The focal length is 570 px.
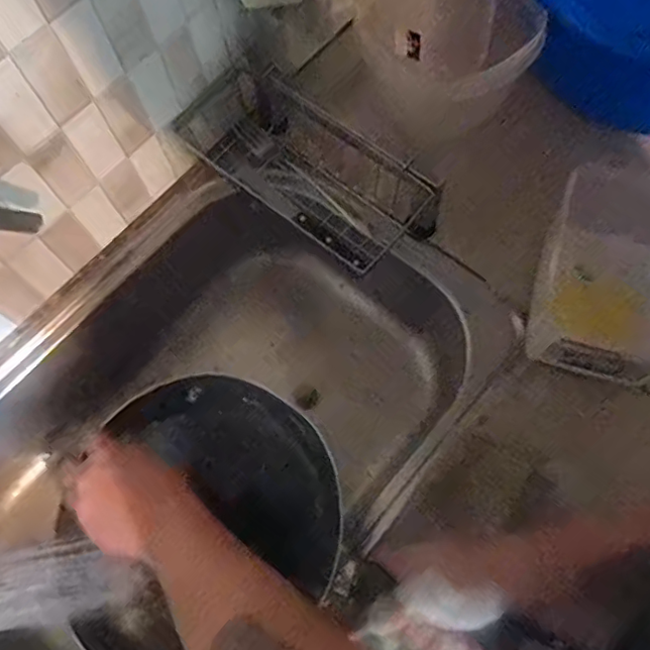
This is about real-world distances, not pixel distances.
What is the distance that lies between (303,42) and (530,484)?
0.468 metres

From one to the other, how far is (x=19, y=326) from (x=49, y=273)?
0.212ft

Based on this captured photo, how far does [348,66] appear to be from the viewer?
57.3 centimetres

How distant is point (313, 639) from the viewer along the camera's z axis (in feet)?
0.967

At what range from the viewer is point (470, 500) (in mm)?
486

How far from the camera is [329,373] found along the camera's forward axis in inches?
28.43

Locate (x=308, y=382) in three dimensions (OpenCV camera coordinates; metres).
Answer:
(-0.021, 0.072, 0.722)

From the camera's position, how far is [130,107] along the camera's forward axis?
51.9 cm

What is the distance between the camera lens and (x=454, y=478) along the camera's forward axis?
49.6 cm

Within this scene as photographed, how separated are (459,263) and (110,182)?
35.4cm

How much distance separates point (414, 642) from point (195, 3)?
0.553 m

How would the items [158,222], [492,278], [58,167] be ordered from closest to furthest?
1. [58,167]
2. [492,278]
3. [158,222]

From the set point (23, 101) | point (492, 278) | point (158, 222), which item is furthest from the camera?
point (158, 222)

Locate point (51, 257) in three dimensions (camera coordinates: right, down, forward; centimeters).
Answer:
(-26.6, -6.5, 55.8)

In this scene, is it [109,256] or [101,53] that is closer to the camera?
[101,53]

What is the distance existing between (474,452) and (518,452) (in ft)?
0.121

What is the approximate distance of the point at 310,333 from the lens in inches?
28.94

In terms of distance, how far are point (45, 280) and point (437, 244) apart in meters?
0.395

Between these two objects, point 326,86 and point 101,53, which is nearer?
point 101,53

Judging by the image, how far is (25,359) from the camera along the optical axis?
0.605m

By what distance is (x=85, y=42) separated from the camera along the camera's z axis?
17.66 inches

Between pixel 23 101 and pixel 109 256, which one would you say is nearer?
pixel 23 101

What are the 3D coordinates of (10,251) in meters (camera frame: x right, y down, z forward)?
(-0.282, -0.066, 0.513)
